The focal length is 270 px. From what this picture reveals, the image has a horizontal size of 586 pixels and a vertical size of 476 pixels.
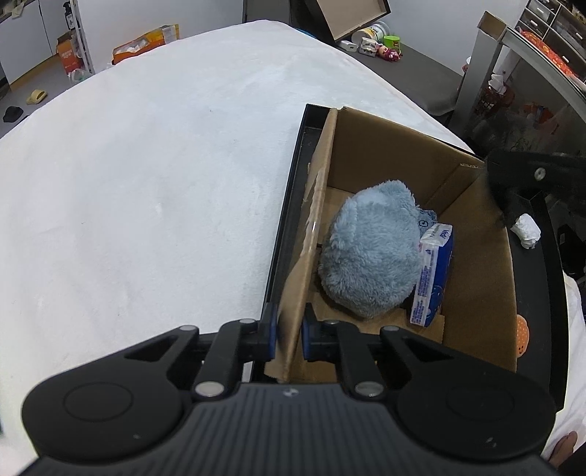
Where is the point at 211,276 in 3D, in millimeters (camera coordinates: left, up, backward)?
(66, -26, -222)

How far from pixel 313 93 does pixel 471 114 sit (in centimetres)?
40.8

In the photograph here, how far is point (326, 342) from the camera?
95mm

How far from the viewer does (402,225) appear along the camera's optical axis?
0.553 ft

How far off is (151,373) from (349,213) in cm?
14.2

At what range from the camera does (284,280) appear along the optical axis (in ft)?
0.74

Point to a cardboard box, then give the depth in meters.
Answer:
(476, 293), 0.180 meters

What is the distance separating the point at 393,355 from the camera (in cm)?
7.8

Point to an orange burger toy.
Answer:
(522, 335)

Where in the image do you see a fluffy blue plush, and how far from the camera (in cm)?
[370,256], 15.9 cm

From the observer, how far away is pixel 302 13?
48.7 cm

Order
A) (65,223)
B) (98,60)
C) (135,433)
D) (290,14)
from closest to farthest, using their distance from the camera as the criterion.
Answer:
(135,433), (65,223), (290,14), (98,60)

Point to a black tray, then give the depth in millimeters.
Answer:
(289, 205), 259 millimeters

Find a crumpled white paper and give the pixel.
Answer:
(526,230)

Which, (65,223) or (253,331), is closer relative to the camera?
(253,331)

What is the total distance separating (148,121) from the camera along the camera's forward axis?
30.4 cm

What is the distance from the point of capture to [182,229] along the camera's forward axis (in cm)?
23.8

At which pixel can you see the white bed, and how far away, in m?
[147, 183], 0.258 m

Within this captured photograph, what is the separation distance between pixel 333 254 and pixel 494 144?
877 mm

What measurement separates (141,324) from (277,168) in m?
0.20

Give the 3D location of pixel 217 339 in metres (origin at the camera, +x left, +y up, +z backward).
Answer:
(0.024, -0.032, -0.086)

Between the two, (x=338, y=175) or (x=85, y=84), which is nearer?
(x=338, y=175)

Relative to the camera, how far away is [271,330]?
106mm
